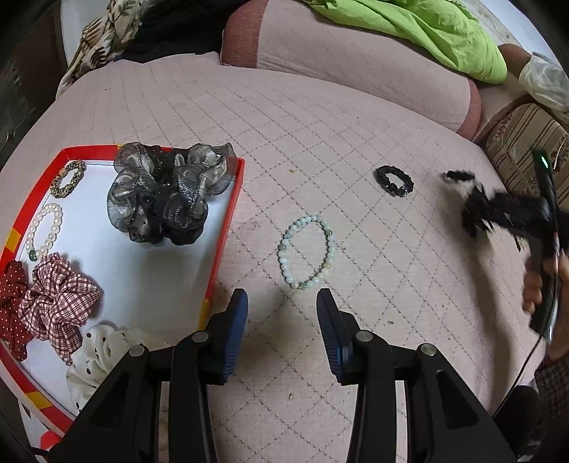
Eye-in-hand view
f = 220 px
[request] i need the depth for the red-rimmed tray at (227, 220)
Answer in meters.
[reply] 0.157 metres
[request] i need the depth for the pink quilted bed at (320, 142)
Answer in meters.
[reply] 0.264 metres
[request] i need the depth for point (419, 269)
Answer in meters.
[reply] 0.198 metres
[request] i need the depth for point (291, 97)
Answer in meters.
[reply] 0.317 metres
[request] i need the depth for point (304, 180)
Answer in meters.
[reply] 0.225 metres
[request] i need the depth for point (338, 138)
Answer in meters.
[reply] 0.276 metres
